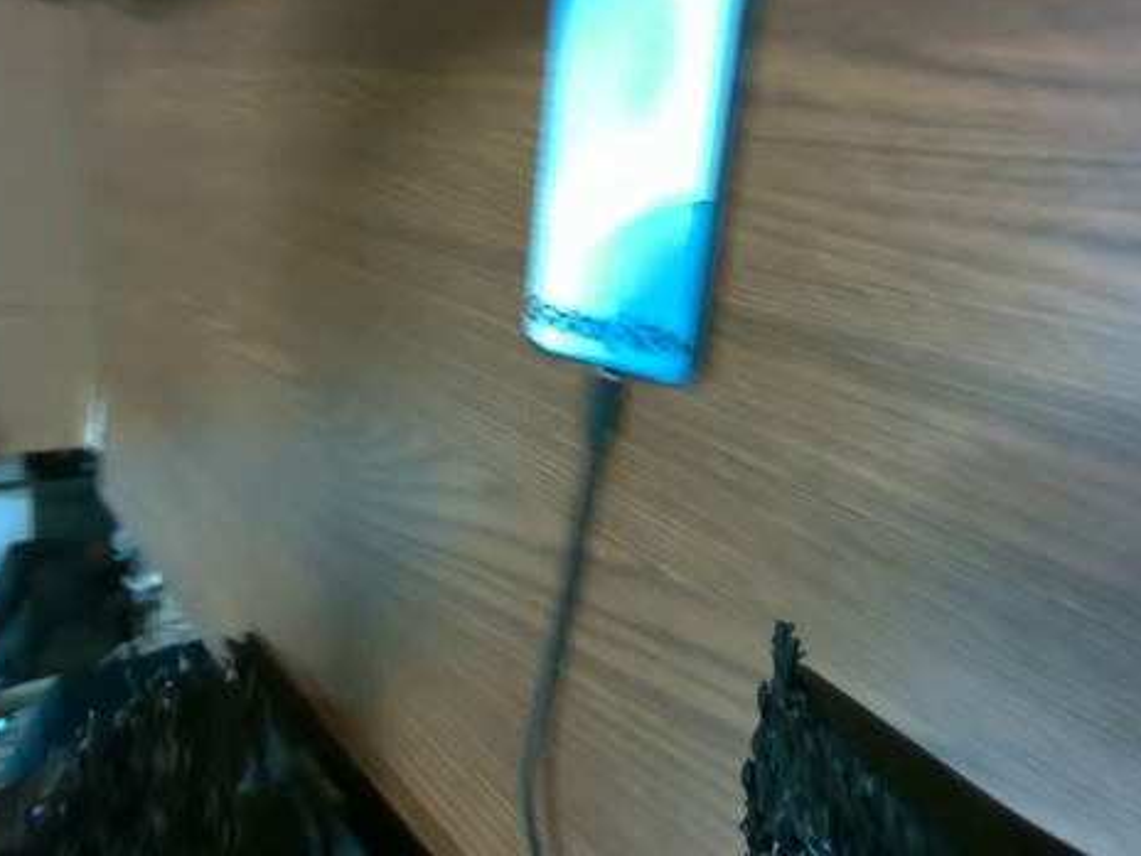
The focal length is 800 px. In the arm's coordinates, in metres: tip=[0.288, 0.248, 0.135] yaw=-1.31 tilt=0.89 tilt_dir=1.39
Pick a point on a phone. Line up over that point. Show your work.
Phone: pixel (645, 23)
Spot straight below the gripper: (963, 519)
Offset right in the image ≈ -0.093 m
Offset up in the image ≈ 0.139 m
Image right, in the arm's axes = (cos(yaw), sin(yaw)) = (cos(-1.31), sin(-1.31)) = (0.258, -0.966)
Image up, in the arm's axes = (-sin(yaw), cos(yaw)) = (0.966, 0.258)
Move = offset right × image right + offset up × image up = -0.093 × (0.258, -0.966) + 0.139 × (0.966, 0.258) = (0.110, 0.126) m
Goal = tip + move = (0.288, 0.248) + (0.110, 0.126) = (0.398, 0.374) m
Distance to move = √(0.110² + 0.126²) = 0.167 m
Lined up to begin with (within 0.02 m)? 0.167 ≥ 0.02, so no
